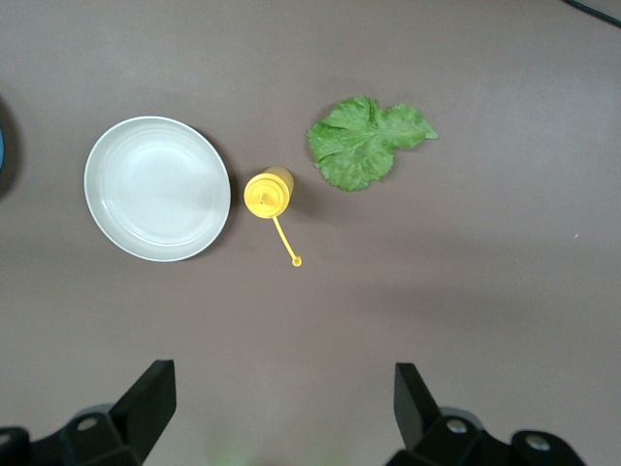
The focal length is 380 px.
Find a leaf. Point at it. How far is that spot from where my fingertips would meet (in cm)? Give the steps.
Where the fingertips would meet: pixel (288, 371), depth: about 16.4 cm
Leaf: pixel (354, 143), depth: about 50.7 cm
Forward = object depth - fingertip depth = 50.7 - 16.4 = 34.3 cm
Right of the fingertips: about 6.7 cm
Down from the fingertips: about -18.3 cm
Straight-line distance = sqrt(forward^2 + right^2 + down^2) = sqrt(34.3^2 + 6.7^2 + (-18.3)^2) = 39.4 cm
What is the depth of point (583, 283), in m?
0.565
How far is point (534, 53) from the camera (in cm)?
48.7
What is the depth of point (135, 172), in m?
0.517
